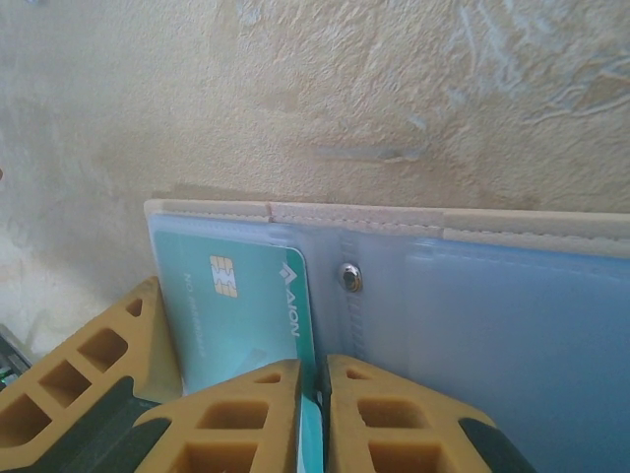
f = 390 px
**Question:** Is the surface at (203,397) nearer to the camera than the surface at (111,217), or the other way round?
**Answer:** the surface at (203,397)

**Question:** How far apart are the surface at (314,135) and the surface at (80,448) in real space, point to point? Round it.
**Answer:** 9cm

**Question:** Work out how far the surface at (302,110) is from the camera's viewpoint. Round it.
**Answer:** 8cm

